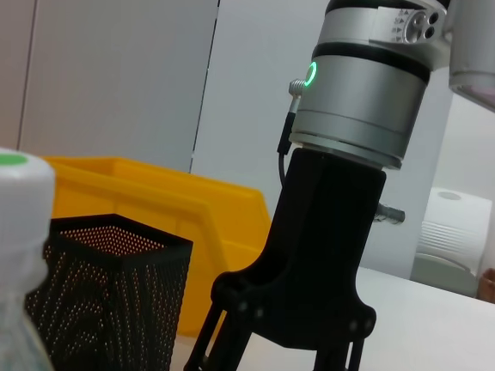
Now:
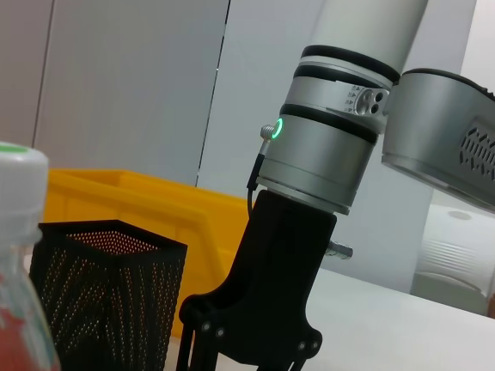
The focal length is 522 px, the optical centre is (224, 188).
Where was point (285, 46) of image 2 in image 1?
[282, 25]
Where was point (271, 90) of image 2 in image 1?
[267, 71]
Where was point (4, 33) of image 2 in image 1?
out of view
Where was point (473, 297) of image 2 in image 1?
[464, 277]
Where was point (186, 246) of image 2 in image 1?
[191, 242]
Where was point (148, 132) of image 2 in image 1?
[140, 116]
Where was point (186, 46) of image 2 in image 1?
[178, 25]
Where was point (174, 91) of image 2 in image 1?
[166, 73]
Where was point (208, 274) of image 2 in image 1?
[211, 268]
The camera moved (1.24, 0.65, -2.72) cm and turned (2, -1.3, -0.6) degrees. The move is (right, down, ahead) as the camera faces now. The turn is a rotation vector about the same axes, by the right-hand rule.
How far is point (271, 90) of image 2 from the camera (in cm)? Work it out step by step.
Match in image 1: (267, 71)
Lens distortion: small
Corrected for the turn = (267, 71) rotated by (-2, 1.3, 0.6) degrees = (280, 90)
Disparity in x = 280 − 271 = 9 px, too small to triangulate
Depth by eye ≈ 90.9 cm
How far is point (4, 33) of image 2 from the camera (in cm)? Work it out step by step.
Match in image 1: out of view, so can't triangulate
Depth by eye ≈ 53.8 cm
